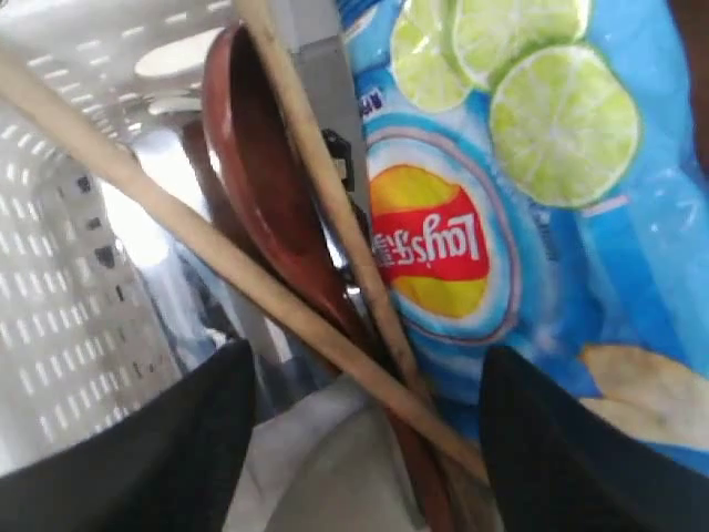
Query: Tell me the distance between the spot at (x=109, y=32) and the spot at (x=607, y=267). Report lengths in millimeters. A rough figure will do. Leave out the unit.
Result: 107
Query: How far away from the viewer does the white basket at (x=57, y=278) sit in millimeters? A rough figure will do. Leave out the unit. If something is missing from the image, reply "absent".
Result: 138
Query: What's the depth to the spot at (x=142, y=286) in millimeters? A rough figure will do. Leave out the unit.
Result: 137
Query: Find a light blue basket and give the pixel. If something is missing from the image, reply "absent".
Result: absent
